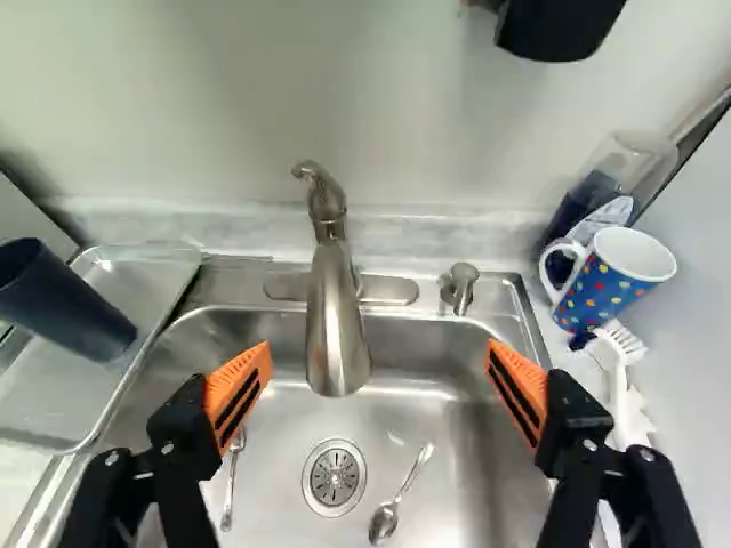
**which one closer to camera, the white brush seen at 619,365 or the faucet spout seen at 335,331?**
faucet spout

**For the log: distance between the white brush seen at 619,365 and the metal tray seen at 143,279? Answer in cm. Leave out the unit.**
74.3

**Planning a pinch grasp: is the drain seen at 332,477 narrower than the 5 cm finger gap? Yes or no?**
no

**Say which is more distant from the camera: the metal tray seen at 143,279 or the dark blue cup seen at 63,299.**
metal tray

